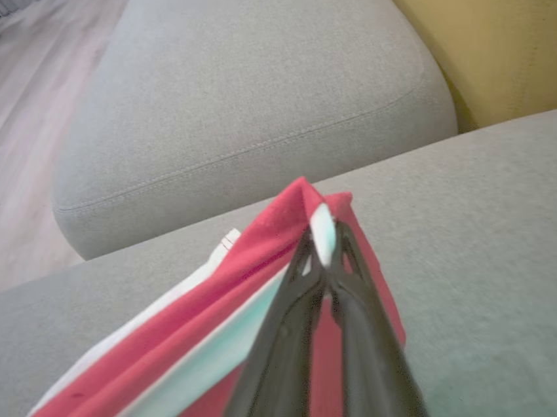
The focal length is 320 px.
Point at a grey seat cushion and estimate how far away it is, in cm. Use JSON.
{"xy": [268, 84], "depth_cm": 39.4}
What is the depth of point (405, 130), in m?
0.38
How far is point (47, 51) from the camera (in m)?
1.76
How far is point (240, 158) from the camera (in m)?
0.38
